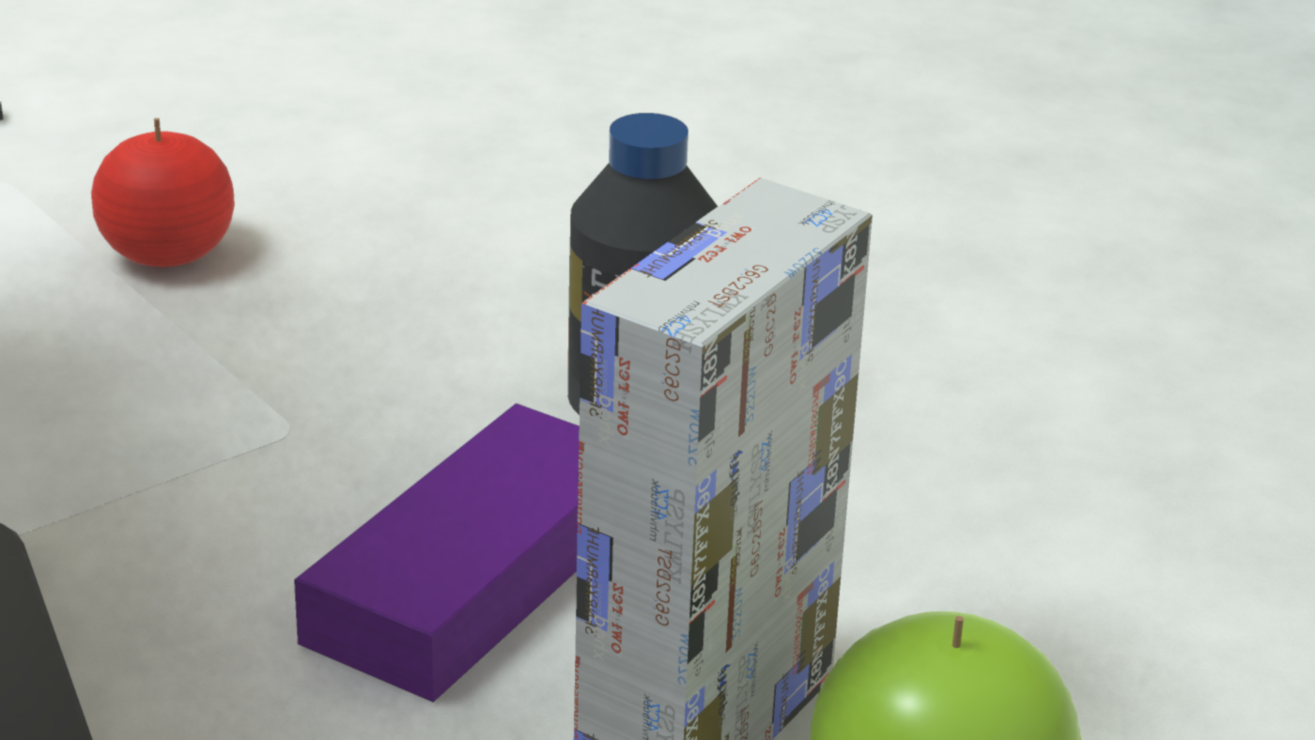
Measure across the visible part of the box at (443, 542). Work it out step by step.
True size ≈ 6.4 cm
Edge pixels: (404, 492), (512, 628)
Size in the image = √((512 − 404)² + (628 − 492)²) = 174 px
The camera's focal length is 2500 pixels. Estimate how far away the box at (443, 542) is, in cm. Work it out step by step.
Depth = focal length × true size ÷ size in the image = 2500 × 6.4 ÷ 174 = 92.0 cm
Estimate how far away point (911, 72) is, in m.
1.275
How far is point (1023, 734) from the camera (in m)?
0.732
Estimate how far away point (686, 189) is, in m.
0.944
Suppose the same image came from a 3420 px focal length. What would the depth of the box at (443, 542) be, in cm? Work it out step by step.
Depth = focal length × true size ÷ size in the image = 3420 × 6.4 ÷ 174 = 125.8 cm
